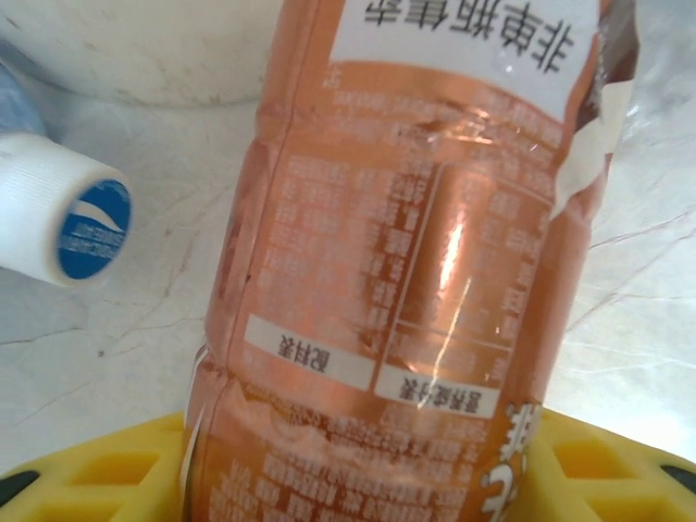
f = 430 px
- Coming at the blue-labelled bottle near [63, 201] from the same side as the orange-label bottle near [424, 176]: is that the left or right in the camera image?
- Right.
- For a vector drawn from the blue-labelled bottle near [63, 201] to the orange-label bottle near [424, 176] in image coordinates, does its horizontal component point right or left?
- Right.
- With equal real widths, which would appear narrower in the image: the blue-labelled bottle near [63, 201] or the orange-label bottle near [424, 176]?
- The blue-labelled bottle.
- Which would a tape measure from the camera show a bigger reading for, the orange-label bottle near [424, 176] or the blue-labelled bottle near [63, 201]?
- The blue-labelled bottle.
